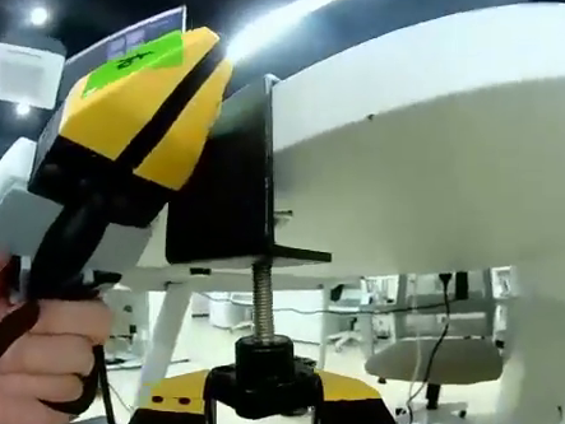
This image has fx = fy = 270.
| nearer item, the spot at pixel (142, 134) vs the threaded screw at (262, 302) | spot at pixel (142, 134) |
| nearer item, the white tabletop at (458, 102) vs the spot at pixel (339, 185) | white tabletop at (458, 102) |
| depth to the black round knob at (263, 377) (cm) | 8 |
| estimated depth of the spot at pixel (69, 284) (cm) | 9 |
